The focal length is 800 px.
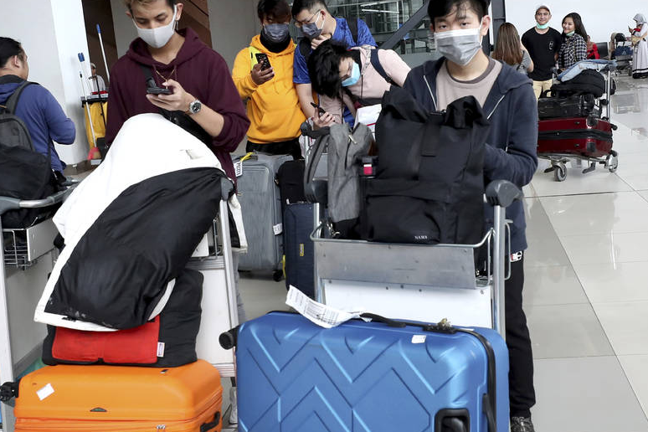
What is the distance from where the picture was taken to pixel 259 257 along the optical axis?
15.2ft

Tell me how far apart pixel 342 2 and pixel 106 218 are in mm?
8238

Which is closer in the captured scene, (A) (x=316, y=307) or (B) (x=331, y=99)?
(A) (x=316, y=307)

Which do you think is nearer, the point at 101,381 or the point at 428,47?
the point at 101,381

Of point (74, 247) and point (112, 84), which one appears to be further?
point (112, 84)

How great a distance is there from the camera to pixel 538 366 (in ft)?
10.7

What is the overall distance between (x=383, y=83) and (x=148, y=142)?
5.40 ft

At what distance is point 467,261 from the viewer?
1.92 metres

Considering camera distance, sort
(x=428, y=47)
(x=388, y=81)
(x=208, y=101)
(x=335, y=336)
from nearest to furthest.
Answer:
(x=335, y=336)
(x=208, y=101)
(x=388, y=81)
(x=428, y=47)

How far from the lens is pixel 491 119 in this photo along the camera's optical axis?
89.4 inches

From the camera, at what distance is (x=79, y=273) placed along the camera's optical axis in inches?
85.1

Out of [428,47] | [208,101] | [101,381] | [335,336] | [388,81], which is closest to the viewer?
[335,336]

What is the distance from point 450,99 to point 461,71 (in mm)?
87

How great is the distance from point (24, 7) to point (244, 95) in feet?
19.6

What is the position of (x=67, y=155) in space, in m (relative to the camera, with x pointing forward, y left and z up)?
(9.79, 3.15, 0.74)

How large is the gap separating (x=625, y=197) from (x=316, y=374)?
17.2 ft

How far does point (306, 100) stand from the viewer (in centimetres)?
451

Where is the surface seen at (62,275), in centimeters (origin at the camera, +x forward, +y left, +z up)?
(220, 72, -17)

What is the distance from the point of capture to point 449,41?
7.31 feet

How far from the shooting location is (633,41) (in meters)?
20.5

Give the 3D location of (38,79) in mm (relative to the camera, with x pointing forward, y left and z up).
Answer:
(9684, 3459, 1645)

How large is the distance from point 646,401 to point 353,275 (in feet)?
4.63

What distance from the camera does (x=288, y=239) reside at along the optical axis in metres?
4.12
